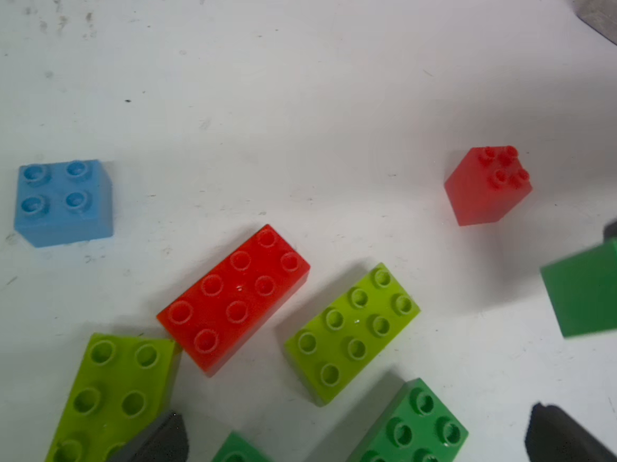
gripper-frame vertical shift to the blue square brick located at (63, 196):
0.027m up
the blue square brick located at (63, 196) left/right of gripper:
left
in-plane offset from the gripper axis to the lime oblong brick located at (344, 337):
0.008m left and 0.031m down
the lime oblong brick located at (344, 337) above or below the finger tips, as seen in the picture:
above
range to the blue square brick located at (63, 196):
0.159m
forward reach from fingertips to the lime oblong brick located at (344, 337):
0.065m
